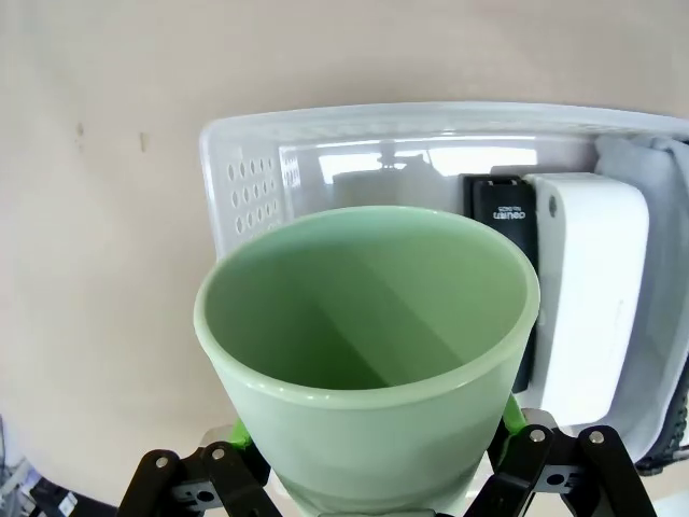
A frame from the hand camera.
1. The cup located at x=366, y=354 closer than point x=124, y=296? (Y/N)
Y
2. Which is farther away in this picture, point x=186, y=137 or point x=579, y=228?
point x=186, y=137
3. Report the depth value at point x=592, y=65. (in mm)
roughly 185 mm
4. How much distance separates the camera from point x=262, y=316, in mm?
roughly 122 mm
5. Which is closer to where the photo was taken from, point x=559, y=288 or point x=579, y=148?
point x=559, y=288
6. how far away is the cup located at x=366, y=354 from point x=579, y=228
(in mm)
roughly 108 mm
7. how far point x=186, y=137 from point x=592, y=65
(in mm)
roughly 261 mm
